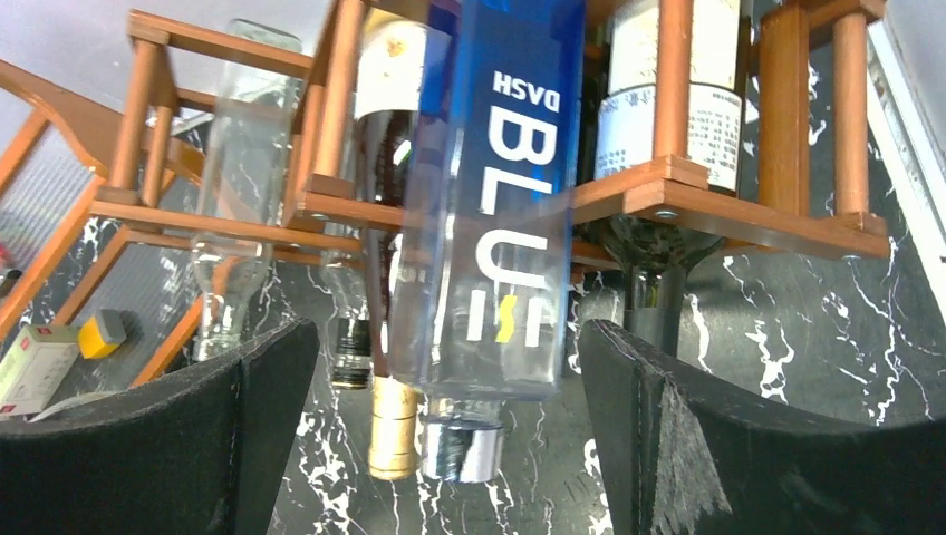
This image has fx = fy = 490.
Would rotating the camera to the right push the wine bottle at [658, 250] further from the centre of view?
=> No
In a horizontally flipped print of this photo, which half, left or right, should you tell a friend to check for the part of the wine rack at [658, 192]?
=> Left
